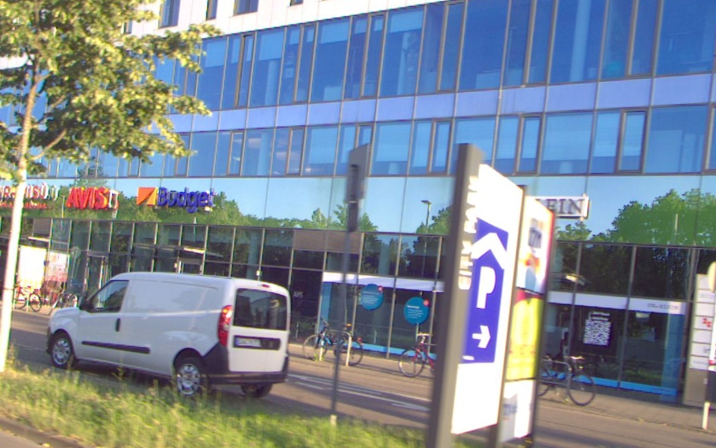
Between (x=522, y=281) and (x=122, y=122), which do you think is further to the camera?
(x=122, y=122)

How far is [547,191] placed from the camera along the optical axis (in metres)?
18.8

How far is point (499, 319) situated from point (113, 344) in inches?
271

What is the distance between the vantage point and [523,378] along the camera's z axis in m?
7.10

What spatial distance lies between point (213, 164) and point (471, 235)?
20.9 meters

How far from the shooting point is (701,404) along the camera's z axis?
15598 millimetres

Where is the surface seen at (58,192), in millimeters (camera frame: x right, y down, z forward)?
(-13387, -1339, 29803)

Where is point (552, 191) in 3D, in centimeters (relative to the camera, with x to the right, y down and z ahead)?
(532, -80, 1875)

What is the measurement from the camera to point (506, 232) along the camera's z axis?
6352 millimetres

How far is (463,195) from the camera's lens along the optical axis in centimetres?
528

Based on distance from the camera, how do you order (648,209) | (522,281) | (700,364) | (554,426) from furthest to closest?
1. (648,209)
2. (700,364)
3. (554,426)
4. (522,281)

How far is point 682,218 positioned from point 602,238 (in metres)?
1.92

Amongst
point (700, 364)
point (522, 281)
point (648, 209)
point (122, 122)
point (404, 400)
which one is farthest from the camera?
point (648, 209)

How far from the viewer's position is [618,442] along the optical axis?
34.7ft

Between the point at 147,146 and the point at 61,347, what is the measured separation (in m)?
4.24

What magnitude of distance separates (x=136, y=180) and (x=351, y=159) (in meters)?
21.6

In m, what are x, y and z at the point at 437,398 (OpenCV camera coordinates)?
(0.62, 1.31, 5.10)

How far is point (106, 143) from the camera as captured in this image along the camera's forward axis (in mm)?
9615

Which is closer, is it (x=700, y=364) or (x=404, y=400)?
(x=404, y=400)

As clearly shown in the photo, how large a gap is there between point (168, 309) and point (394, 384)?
22.2 ft

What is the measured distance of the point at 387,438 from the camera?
7429mm

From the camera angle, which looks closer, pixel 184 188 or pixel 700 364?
pixel 700 364

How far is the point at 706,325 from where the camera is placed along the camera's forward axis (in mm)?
15810
